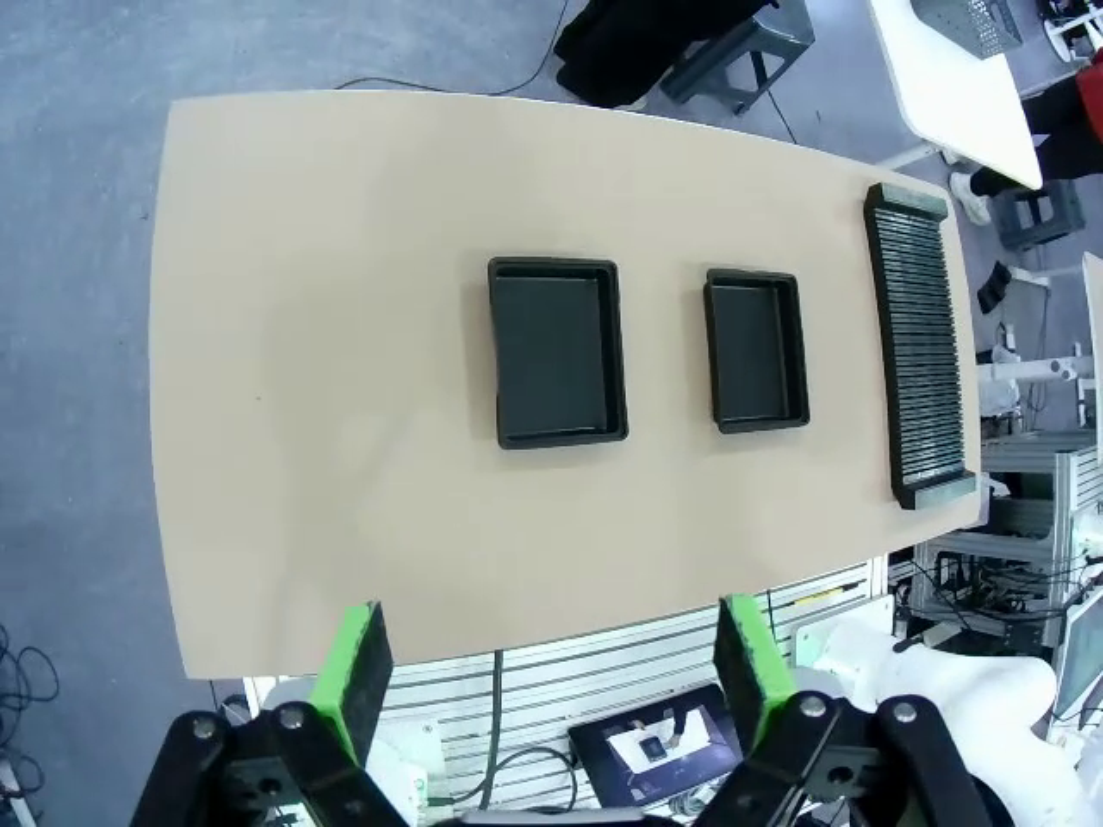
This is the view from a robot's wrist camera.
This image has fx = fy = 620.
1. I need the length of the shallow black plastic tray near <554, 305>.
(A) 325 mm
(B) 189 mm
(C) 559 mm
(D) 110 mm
(B) 189 mm
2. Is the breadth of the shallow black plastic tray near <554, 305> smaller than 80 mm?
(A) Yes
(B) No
(B) No
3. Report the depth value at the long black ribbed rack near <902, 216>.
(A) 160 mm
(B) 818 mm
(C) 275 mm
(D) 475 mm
(B) 818 mm
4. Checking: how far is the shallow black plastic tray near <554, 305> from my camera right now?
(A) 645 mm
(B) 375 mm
(A) 645 mm
